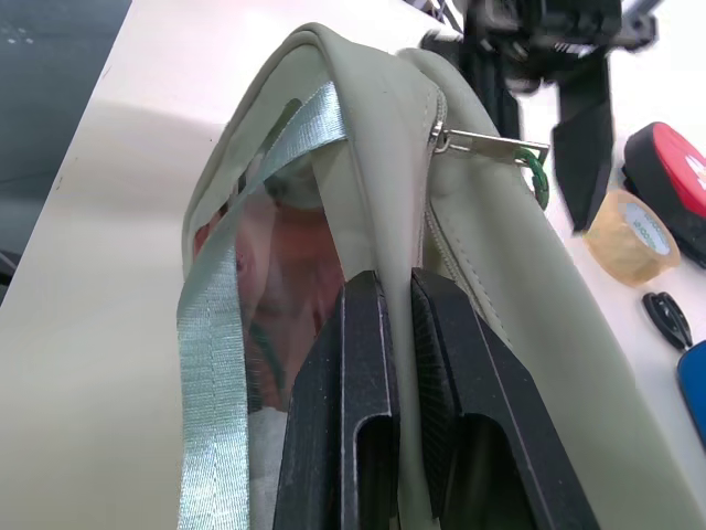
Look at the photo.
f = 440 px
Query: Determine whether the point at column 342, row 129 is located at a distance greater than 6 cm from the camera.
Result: Yes
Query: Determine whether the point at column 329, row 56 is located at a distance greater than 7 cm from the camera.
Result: Yes
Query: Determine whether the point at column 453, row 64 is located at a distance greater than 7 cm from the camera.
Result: Yes
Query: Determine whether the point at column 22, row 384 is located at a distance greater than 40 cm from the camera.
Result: No
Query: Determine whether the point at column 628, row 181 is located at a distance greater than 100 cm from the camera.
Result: No
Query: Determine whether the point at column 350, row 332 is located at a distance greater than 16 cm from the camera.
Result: No
